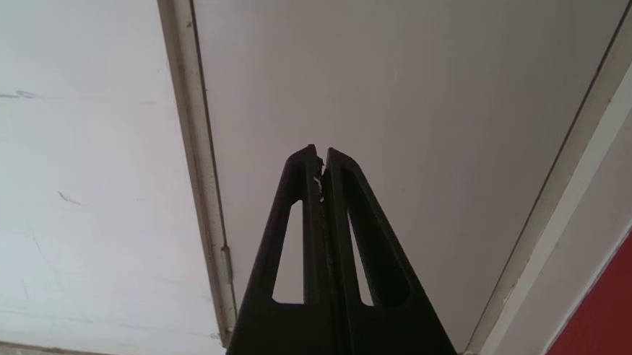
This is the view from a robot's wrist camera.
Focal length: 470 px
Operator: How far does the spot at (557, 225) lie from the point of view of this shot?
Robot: Roughly 74.3 cm from the viewpoint.
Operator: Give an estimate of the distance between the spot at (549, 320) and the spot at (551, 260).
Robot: I'd say 16.4 cm.
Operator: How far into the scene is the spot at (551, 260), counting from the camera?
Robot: Looks like 77.9 cm.
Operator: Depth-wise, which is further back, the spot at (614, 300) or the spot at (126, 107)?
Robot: It would be the spot at (614, 300).
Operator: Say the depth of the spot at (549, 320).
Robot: 87.6 cm or so.
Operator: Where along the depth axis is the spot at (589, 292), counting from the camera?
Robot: 80.5 cm.
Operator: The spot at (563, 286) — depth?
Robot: The depth is 81.6 cm.
